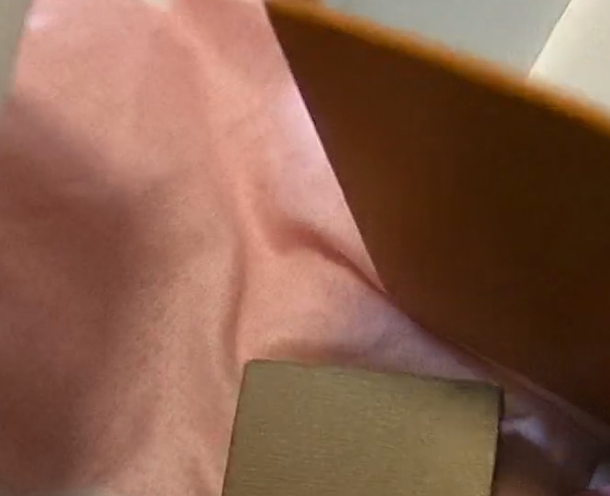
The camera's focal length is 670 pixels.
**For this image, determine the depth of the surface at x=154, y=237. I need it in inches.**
It's roughly 7 in from the lens.

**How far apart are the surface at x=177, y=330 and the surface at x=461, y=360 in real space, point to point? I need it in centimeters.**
Approximately 8 cm.

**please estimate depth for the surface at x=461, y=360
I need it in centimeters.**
Roughly 17 cm from the viewpoint.

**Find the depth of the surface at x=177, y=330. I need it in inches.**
It's 7 in away.

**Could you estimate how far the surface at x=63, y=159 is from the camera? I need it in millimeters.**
Estimated at 168 mm.

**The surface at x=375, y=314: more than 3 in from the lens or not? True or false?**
True.

